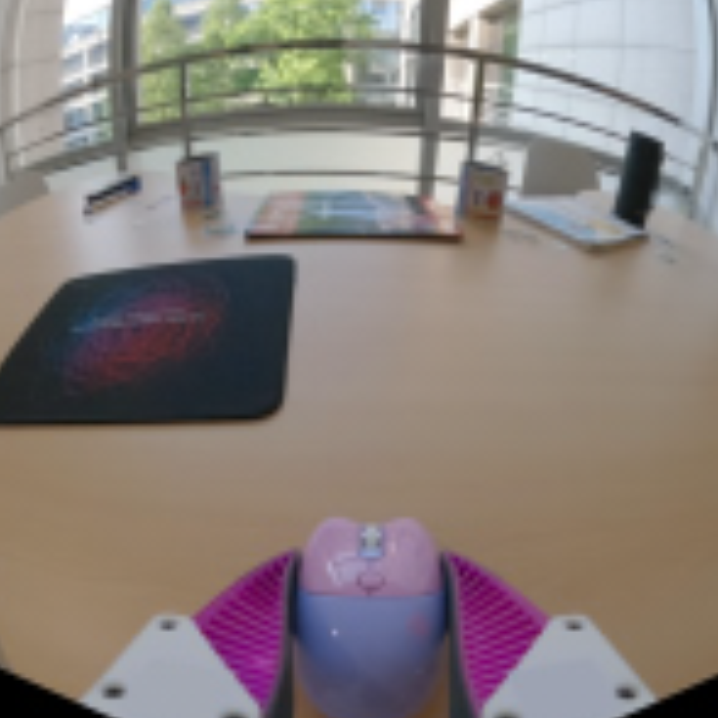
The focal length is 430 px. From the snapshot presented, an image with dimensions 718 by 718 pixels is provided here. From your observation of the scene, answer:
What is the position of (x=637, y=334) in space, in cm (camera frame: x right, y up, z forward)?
(29.3, 3.3, 38.3)

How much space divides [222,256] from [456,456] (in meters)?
0.359

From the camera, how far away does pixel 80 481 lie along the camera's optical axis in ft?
0.729

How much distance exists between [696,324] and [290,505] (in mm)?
530

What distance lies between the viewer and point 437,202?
65.1 centimetres

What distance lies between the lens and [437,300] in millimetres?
403

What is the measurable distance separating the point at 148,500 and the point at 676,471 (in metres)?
0.356

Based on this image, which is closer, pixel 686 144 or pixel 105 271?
pixel 105 271

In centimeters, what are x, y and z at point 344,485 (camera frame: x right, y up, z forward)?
(-0.8, -7.1, 23.4)

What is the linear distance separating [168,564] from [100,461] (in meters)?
0.095

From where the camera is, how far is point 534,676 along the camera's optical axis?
0.068m

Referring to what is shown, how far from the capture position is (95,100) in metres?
1.578

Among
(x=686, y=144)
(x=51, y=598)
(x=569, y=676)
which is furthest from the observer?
(x=686, y=144)

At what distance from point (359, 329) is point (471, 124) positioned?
173.4 cm

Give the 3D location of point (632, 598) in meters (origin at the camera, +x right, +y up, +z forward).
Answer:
(0.151, -0.128, 0.170)

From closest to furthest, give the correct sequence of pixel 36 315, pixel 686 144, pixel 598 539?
1. pixel 598 539
2. pixel 36 315
3. pixel 686 144

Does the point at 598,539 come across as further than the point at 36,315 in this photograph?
No

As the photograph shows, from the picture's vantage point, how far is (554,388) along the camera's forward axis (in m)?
0.308

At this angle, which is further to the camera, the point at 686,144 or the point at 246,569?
the point at 686,144

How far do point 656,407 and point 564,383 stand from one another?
0.092 meters

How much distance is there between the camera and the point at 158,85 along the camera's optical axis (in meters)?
1.596

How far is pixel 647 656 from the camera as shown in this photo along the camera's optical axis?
140 mm

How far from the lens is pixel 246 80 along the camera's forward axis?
5.219 ft
